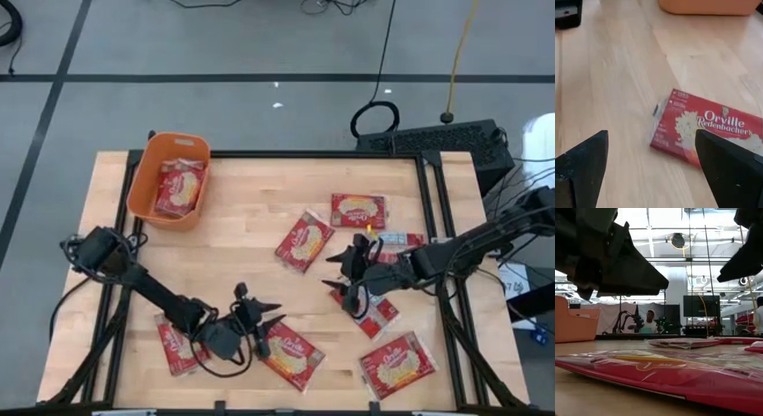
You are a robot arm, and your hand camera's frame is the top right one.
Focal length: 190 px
the red packet at x=719, y=130 from gripper fingertips: 16 centimetres
